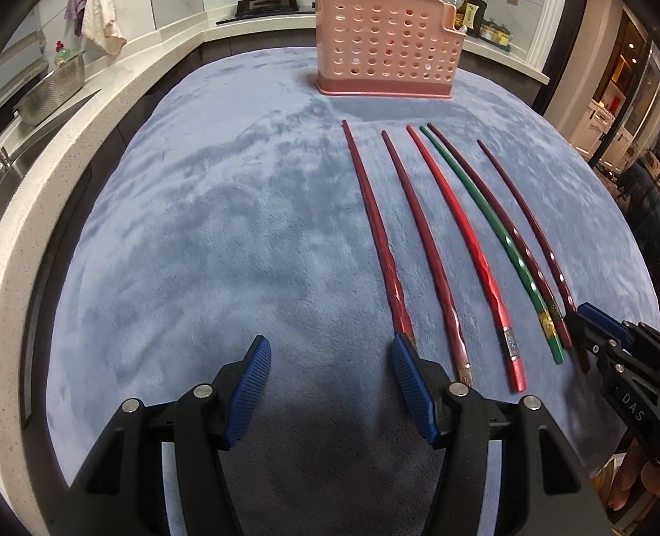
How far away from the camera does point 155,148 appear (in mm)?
215

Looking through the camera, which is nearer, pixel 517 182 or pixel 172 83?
pixel 517 182

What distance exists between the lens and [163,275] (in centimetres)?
13.7

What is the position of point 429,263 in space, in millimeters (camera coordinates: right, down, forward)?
(60, -3, 152)

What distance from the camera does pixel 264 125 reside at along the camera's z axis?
0.733 ft

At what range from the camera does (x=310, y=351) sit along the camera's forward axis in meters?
0.125

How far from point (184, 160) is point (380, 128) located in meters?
0.183

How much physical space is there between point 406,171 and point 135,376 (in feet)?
0.764

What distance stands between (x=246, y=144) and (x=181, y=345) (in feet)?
0.569

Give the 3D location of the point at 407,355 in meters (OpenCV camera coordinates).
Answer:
(0.032, 0.036, 0.102)

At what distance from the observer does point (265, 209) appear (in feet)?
0.539

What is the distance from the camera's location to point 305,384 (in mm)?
117

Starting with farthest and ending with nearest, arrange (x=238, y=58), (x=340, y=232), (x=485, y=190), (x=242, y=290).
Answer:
(x=238, y=58) → (x=485, y=190) → (x=340, y=232) → (x=242, y=290)

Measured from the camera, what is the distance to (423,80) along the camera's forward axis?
259mm

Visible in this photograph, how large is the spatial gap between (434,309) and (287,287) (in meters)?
0.082

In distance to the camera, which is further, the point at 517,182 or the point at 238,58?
the point at 238,58

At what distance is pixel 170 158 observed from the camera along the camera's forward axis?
20.2 cm

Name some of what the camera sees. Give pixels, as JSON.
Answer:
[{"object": "doorway", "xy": [621, 93]}, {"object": "pale speckled countertop", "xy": [67, 141]}]
